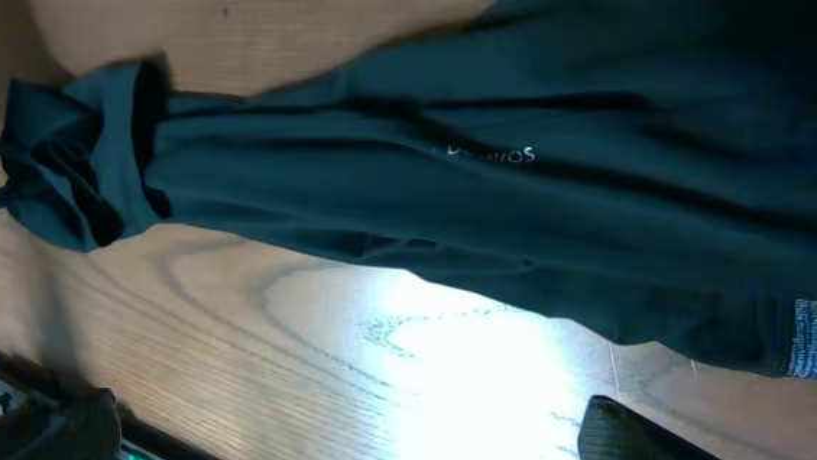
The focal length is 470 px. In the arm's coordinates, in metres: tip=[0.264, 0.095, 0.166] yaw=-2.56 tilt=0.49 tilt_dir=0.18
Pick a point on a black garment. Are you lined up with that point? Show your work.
Black garment: pixel (554, 158)
Where the gripper would land: (492, 258)
Gap right in the picture ~ 0.023 m
Gap up in the picture ~ 0.050 m
Picture right, in the arm's axes = (cos(yaw), sin(yaw)) = (cos(-2.56), sin(-2.56)) = (-0.836, -0.549)
Picture up, in the arm's axes = (-sin(yaw), cos(yaw)) = (0.549, -0.836)
Move = gap right * picture right + gap up * picture up = 0.023 * (-0.836, -0.549) + 0.050 * (0.549, -0.836) = (0.008, -0.054) m
Goal = tip + move = (0.264, 0.095) + (0.008, -0.054) = (0.272, 0.041) m
Distance to move = sqrt(0.008**2 + (-0.054)**2) = 0.055 m
Lined up (within 0.02 m)? 0.055 >= 0.02, so no
